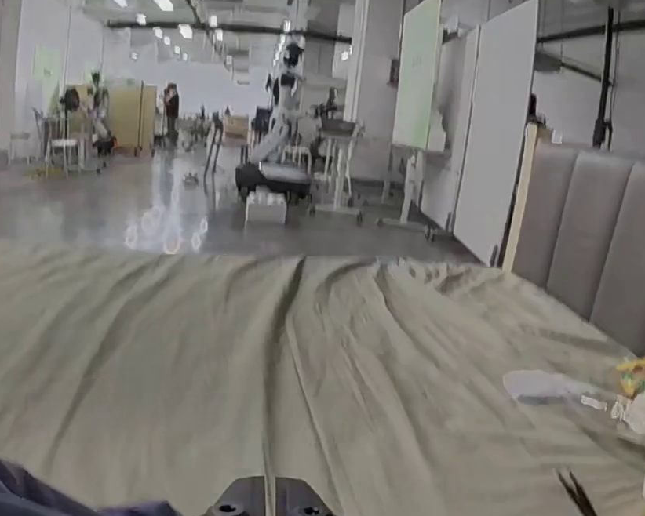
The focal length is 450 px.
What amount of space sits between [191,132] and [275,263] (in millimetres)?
6531

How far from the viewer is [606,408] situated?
1.666 ft

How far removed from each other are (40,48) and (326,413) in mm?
7822

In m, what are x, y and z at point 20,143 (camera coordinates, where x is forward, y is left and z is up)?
(5.520, 4.469, 1.831)

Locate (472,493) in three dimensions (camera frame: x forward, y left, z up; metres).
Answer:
(0.362, -0.145, -0.214)

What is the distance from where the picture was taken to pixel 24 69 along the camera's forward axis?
17.926 ft

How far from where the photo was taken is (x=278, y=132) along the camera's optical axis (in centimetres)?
400.2

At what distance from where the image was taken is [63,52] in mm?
6239

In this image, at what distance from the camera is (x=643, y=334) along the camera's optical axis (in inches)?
25.75

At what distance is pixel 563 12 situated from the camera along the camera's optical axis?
7165 millimetres

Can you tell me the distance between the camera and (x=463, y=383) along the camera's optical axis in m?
0.547

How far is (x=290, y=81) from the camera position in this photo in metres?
3.848

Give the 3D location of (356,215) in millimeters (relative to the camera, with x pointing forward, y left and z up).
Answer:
(3994, -309, 385)

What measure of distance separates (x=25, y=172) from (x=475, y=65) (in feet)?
17.558

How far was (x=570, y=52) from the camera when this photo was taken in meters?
7.826

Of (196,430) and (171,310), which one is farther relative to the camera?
(171,310)

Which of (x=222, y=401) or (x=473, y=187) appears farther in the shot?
(x=473, y=187)

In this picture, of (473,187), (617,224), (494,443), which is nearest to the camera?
(494,443)

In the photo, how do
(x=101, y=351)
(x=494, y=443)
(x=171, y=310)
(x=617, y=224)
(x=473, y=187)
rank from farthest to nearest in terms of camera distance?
(x=473, y=187)
(x=617, y=224)
(x=171, y=310)
(x=101, y=351)
(x=494, y=443)

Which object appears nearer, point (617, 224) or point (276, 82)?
point (617, 224)

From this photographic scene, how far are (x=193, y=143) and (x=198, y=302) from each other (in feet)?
21.760

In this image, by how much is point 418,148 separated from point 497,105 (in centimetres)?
100.1

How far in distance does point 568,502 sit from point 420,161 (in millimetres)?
3879
